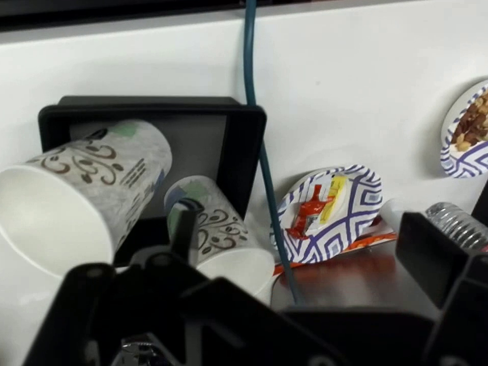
Question: If the column index for the teal hose at x=250, y=77 were accidentally copied from the cup at x=69, y=199, would it be too small or too large, with columns numbered left to right?
Answer: Too small

Question: From the camera's perspective, is 'to the right of the cup at x=69, y=199' a wrong description of where the teal hose at x=250, y=77 is?
Answer: No

